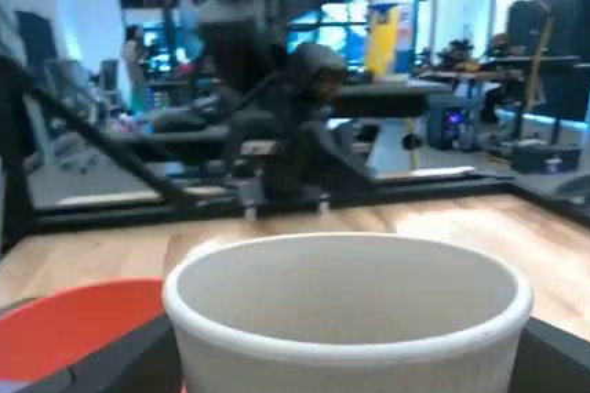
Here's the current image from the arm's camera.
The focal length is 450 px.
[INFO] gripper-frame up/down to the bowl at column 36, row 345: Down: 9.6 cm
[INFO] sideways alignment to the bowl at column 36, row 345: Left: 17.1 cm
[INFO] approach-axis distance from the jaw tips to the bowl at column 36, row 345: 14.3 cm
